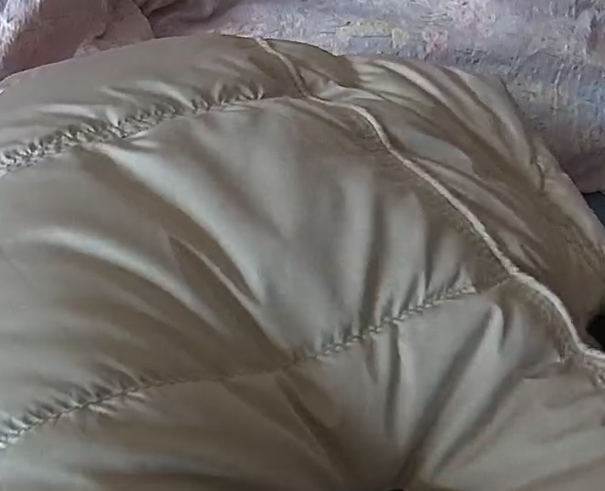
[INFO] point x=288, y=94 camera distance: 17.8 centimetres
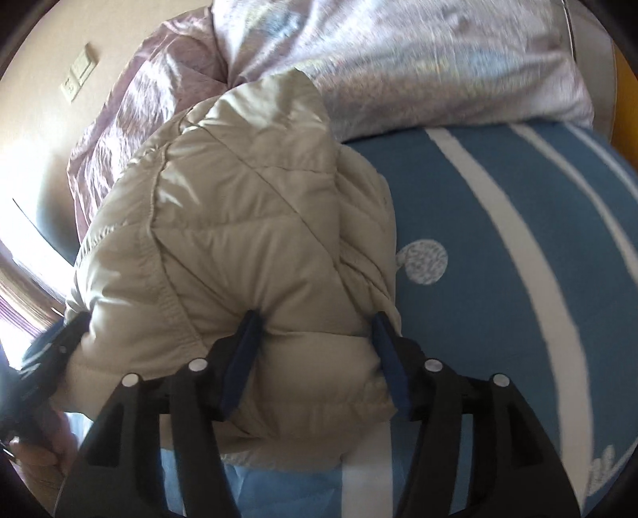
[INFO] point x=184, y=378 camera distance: 6.3 centimetres
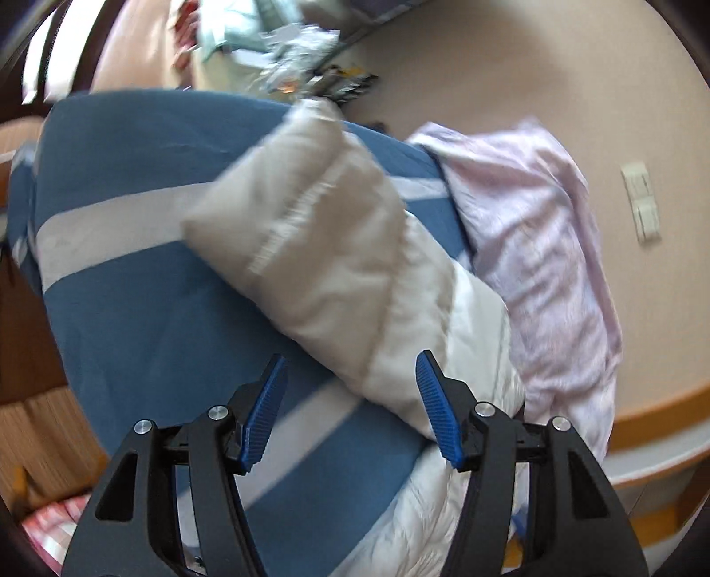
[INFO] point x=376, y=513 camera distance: 16.0 centimetres
